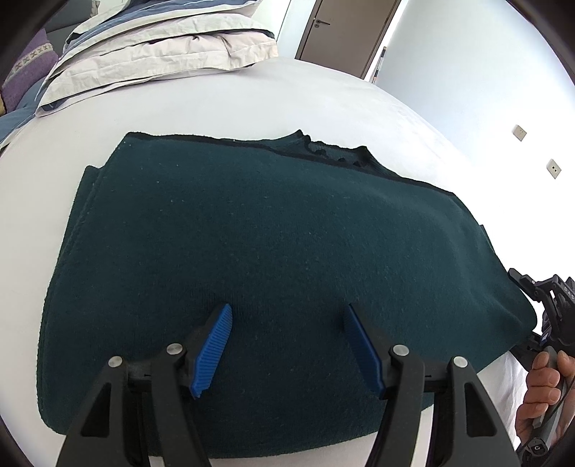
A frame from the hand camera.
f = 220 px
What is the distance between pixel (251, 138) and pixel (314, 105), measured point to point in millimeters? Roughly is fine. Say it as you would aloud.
two hundred forty-one millimetres
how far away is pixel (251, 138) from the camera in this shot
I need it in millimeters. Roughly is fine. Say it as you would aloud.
two hundred fifty millimetres
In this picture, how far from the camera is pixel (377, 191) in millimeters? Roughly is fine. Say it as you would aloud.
two hundred nine millimetres
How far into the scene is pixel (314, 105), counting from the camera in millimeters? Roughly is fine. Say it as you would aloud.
three hundred ninety-three millimetres
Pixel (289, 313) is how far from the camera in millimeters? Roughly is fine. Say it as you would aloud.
one hundred twenty-three millimetres
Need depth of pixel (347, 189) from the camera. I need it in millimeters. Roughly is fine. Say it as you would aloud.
one hundred ninety-five millimetres
